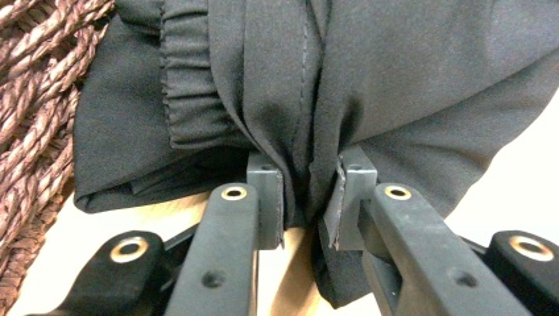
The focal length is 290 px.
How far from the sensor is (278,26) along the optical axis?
7.7 cm

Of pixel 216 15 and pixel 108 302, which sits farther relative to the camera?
pixel 216 15

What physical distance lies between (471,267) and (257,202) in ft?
0.15

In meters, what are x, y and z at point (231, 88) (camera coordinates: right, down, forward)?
(-0.014, -0.021, 0.085)

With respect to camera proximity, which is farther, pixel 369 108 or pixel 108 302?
pixel 369 108

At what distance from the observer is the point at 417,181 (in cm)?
11.5

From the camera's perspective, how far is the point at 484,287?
0.05 meters

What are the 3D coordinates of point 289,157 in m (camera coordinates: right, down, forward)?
(0.003, 0.000, 0.092)

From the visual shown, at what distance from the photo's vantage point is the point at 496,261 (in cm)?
6.0

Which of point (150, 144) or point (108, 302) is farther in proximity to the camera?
point (150, 144)

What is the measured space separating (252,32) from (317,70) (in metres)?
0.02

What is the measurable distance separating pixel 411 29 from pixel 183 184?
10.0cm

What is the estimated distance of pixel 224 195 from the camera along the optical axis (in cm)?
7.6

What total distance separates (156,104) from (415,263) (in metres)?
0.10

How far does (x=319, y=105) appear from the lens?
82 mm

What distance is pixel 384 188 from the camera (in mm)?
78

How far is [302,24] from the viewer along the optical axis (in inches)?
3.04

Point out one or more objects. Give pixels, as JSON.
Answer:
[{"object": "gathered elastic band", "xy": [190, 84]}]
